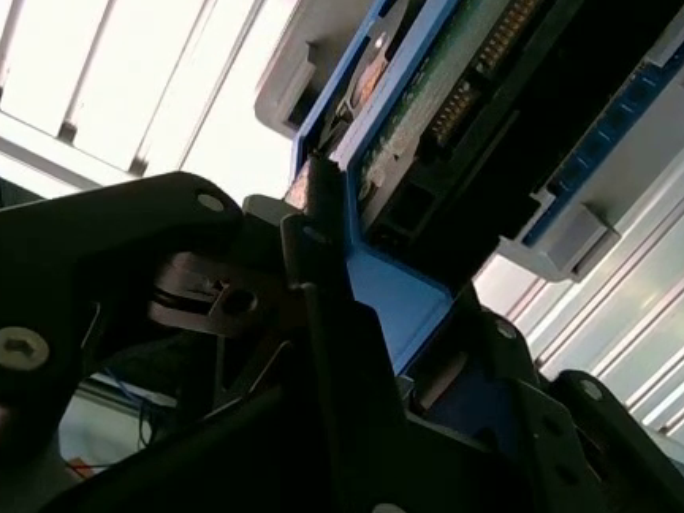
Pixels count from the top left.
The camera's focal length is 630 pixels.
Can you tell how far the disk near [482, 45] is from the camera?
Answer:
Its depth is about 11.3 centimetres.
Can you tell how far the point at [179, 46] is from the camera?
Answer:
Its depth is about 30.9 centimetres.
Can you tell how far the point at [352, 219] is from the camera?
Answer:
Its depth is about 13.1 centimetres.
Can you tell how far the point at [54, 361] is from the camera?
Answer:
Its depth is about 6.9 centimetres.
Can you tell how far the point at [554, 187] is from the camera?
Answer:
Its depth is about 32.6 centimetres.
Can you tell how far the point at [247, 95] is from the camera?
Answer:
Its depth is about 32.2 centimetres.
